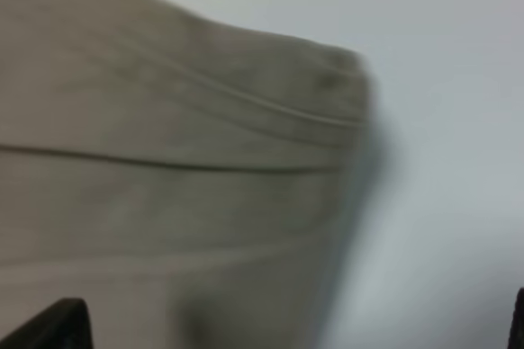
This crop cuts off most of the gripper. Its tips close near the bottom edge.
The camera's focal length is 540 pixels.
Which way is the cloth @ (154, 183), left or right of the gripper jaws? left
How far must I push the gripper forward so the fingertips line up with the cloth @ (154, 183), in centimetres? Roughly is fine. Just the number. 12
